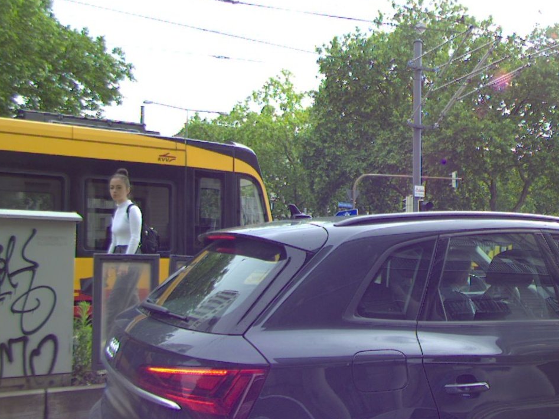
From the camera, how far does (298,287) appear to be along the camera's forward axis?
2125mm

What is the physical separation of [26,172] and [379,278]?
8.74 meters

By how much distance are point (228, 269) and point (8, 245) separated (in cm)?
212

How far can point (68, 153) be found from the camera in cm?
1019

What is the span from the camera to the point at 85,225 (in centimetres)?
1017

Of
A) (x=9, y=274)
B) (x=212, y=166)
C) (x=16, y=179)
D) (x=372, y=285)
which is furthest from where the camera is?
(x=16, y=179)

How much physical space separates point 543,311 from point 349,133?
44211 millimetres

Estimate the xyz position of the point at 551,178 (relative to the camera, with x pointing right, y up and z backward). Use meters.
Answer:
(20.03, 2.28, -40.72)

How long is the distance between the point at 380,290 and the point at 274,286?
1.81 feet

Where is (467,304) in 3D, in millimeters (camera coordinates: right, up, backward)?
(1185, -576, -3508)

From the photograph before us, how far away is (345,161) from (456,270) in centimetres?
4172

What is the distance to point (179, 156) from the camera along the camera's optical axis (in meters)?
10.9

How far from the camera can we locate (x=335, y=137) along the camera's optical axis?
165ft

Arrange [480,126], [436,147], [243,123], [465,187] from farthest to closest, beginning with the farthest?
[243,123] → [465,187] → [436,147] → [480,126]

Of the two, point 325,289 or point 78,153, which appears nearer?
point 325,289

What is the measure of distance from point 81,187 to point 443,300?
819 cm

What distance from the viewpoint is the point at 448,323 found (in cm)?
358

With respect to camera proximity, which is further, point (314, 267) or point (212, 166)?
point (212, 166)

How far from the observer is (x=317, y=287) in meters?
2.17

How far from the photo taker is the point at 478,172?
42.8 metres

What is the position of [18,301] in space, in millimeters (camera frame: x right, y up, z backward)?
(-1826, -638, -4419)

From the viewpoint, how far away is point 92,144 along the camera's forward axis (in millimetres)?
10340

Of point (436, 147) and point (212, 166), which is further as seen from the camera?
point (436, 147)
